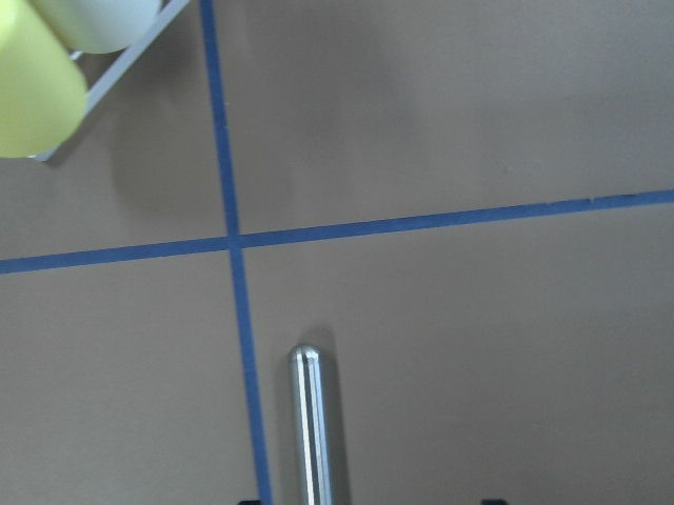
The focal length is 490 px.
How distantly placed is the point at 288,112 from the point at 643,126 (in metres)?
0.267

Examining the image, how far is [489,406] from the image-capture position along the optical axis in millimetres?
360

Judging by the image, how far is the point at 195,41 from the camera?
1.159 feet

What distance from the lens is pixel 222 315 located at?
0.352m

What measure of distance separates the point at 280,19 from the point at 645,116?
0.282m

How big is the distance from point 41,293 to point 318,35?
0.271 meters

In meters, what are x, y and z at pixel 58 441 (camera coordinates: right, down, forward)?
(-0.198, 0.132, 0.346)

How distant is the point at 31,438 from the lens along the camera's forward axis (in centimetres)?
34.5

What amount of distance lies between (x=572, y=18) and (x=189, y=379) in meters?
0.389

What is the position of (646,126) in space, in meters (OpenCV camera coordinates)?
(0.233, -0.097, 0.368)

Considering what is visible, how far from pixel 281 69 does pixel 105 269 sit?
191 millimetres

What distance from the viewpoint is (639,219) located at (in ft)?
1.203

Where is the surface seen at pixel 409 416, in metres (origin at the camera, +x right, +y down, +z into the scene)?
(0.052, 0.117, 0.357)

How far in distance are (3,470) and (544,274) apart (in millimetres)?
414

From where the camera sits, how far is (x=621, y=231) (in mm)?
366

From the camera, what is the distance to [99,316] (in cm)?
34.8

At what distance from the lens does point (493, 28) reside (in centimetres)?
36.4

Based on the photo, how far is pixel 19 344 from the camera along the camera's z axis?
345 mm
